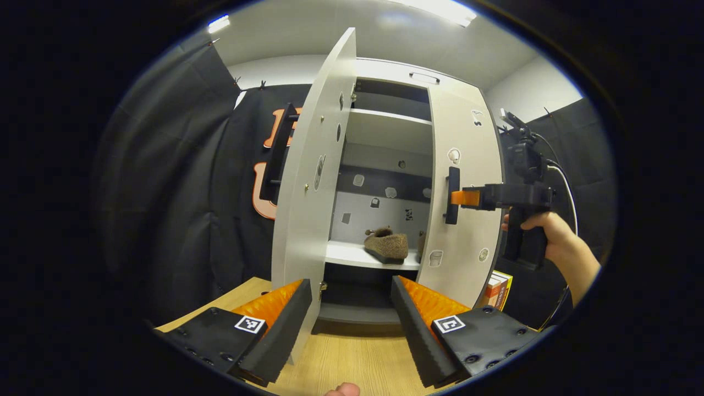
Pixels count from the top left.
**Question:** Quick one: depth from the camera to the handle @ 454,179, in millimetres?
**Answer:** 375 mm

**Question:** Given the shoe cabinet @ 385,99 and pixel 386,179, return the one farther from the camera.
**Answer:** Pixel 386,179

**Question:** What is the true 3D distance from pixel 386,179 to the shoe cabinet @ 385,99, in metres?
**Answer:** 0.376 m

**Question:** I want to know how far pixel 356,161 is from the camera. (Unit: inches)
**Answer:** 28.7 in

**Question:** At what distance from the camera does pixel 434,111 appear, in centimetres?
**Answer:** 41.4 cm

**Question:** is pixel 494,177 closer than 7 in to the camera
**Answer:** No

